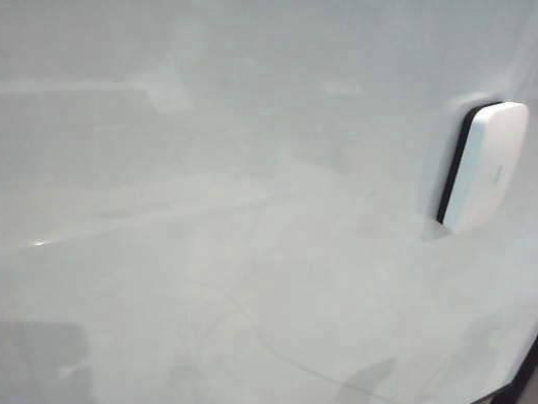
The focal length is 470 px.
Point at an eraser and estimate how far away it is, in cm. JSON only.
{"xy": [486, 166], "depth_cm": 45.8}
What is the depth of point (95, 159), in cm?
28.2
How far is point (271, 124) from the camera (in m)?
0.32
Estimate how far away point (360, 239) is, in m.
0.42
